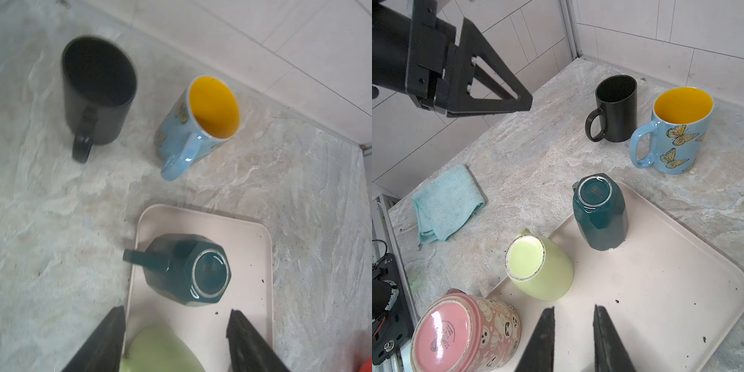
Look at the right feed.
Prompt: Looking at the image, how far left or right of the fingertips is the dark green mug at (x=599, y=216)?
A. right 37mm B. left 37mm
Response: A.

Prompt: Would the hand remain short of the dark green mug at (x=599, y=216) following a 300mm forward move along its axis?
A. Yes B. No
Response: B.

